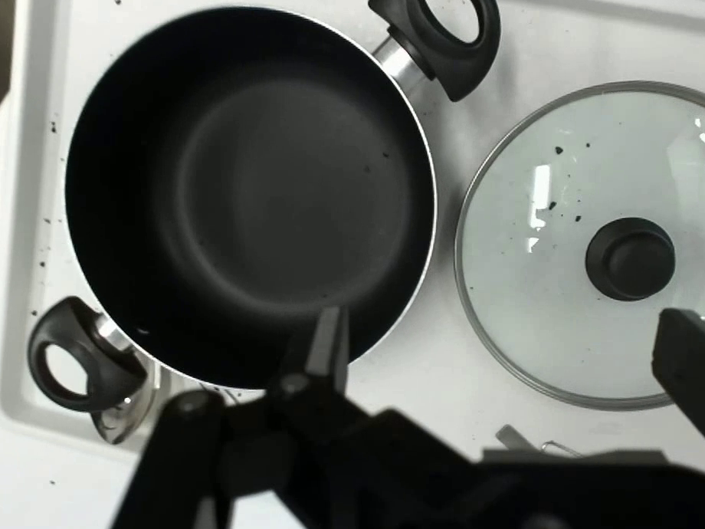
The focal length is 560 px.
deeper object, the spot at pixel (x=702, y=517) vs the spot at pixel (x=561, y=70) ... The spot at pixel (x=561, y=70).
camera-to-spot at pixel (x=550, y=419) distance ... 45.9 centimetres.
which farther the spot at pixel (x=606, y=123) or the spot at pixel (x=463, y=399) ... The spot at pixel (x=463, y=399).
